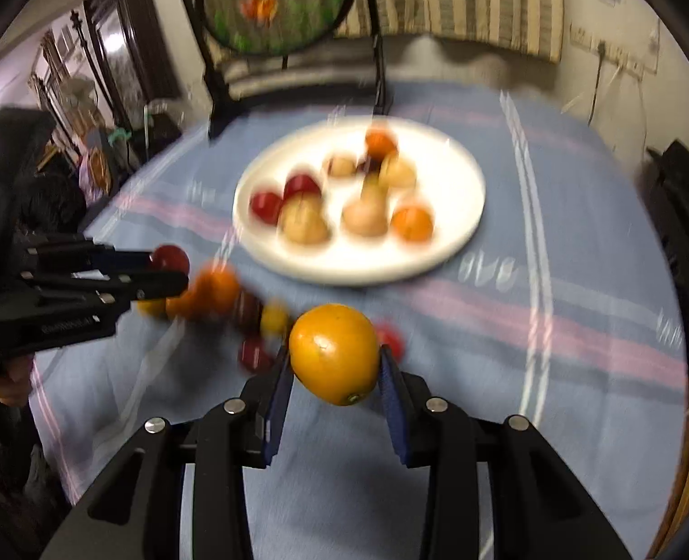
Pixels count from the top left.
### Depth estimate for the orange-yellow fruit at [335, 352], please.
Roughly 9.7 centimeters

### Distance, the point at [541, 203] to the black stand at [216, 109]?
Roughly 59.2 centimeters

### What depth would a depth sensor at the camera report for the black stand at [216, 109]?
Roughly 45.6 centimeters

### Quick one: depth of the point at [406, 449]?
Roughly 6.3 centimeters

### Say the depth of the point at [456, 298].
Roughly 20.5 centimeters

